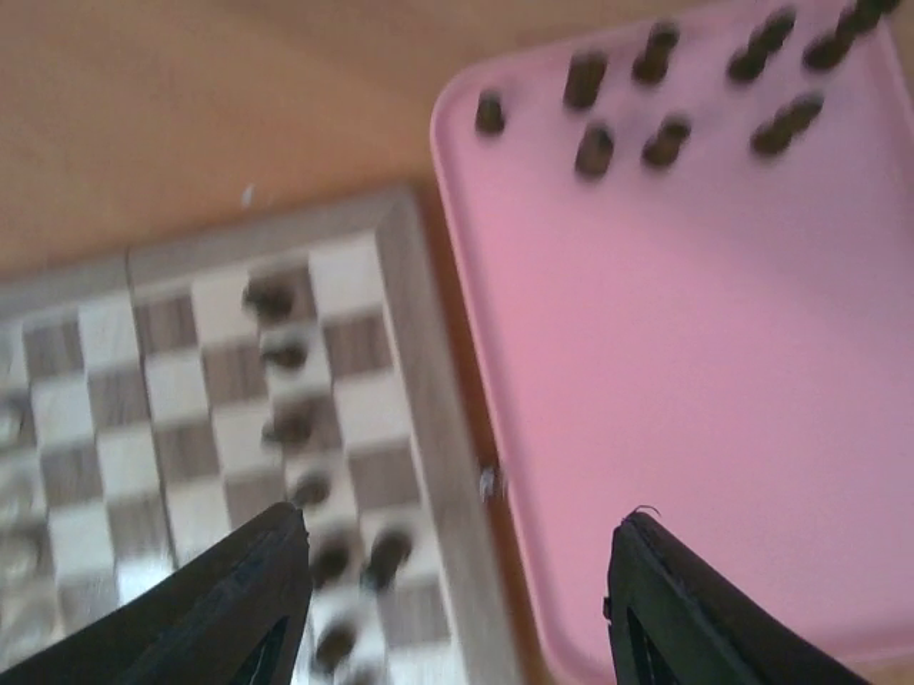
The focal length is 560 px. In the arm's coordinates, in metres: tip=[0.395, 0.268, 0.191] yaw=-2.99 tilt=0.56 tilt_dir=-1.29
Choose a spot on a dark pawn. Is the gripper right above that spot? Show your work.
Dark pawn: at (392, 548)
Where the gripper would land: (494, 452)
Gap right in the image ≈ -0.044 m
Gap up in the image ≈ -0.041 m
Image right, in the arm's axes = (cos(yaw), sin(yaw)) = (cos(-2.99), sin(-2.99)) = (-0.989, -0.151)
Image up, in the arm's axes = (-sin(yaw), cos(yaw)) = (0.151, -0.989)
Move = gap right × image right + gap up × image up = -0.044 × (-0.989, -0.151) + (-0.041) × (0.151, -0.989) = (0.037, 0.047) m
New position = tip + move = (0.395, 0.268) + (0.037, 0.047) = (0.432, 0.315) m
Length of the move = √(0.037² + 0.047²) = 0.060 m
Lined up (within 0.02 m)? 0.060 ≥ 0.02, so no
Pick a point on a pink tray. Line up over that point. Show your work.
Pink tray: at (693, 331)
Where the gripper would land: (494, 452)
Gap right in the image ≈ 0.095 m
Gap up in the image ≈ 0.057 m
Image right, in the arm's axes = (cos(yaw), sin(yaw)) = (cos(-2.99), sin(-2.99)) = (-0.989, -0.151)
Image up, in the arm's axes = (-sin(yaw), cos(yaw)) = (0.151, -0.989)
Move = gap right × image right + gap up × image up = 0.095 × (-0.989, -0.151) + 0.057 × (0.151, -0.989) = (-0.085, -0.071) m
New position = tip + move = (0.395, 0.268) + (-0.085, -0.071) = (0.310, 0.197) m
Length of the move = √((-0.085)² + (-0.071)²) = 0.111 m
Already lined up (within 0.02 m)? 0.111 ≥ 0.02, so no
